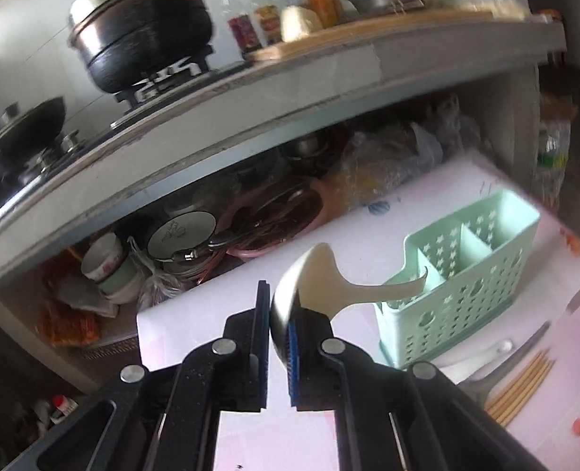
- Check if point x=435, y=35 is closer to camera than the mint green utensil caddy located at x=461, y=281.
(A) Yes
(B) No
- (B) No
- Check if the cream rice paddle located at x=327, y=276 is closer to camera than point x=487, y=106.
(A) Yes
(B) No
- (A) Yes
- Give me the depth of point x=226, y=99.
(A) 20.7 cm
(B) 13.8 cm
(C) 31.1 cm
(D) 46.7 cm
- (C) 31.1 cm
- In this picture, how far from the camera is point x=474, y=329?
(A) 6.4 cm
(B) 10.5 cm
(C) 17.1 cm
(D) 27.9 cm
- (D) 27.9 cm
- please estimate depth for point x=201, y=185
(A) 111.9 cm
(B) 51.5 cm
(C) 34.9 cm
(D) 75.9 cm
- (D) 75.9 cm
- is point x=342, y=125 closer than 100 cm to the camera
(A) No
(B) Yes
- (B) Yes
